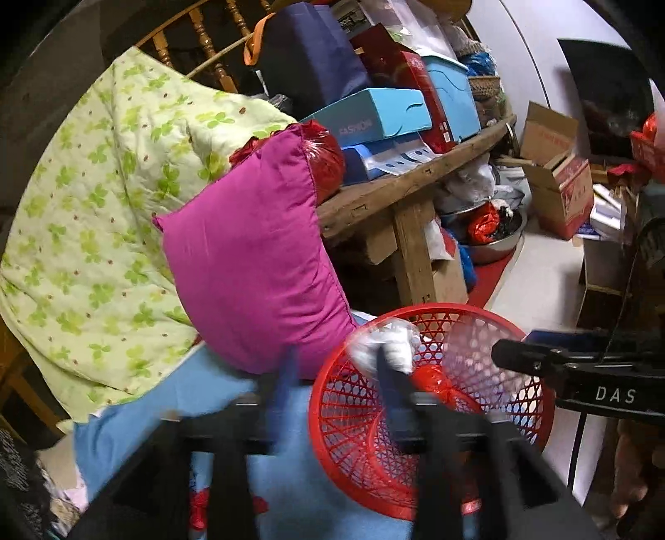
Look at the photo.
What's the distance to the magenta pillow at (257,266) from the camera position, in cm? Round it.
Approx. 30 centimetres.

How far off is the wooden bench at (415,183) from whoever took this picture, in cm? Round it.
Approx. 47 centimetres.

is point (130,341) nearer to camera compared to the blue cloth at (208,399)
No.

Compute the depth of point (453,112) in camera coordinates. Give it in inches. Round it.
Approx. 24 inches.

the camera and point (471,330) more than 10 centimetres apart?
Yes.

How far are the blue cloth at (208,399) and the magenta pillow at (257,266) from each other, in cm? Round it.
Approx. 38 centimetres.

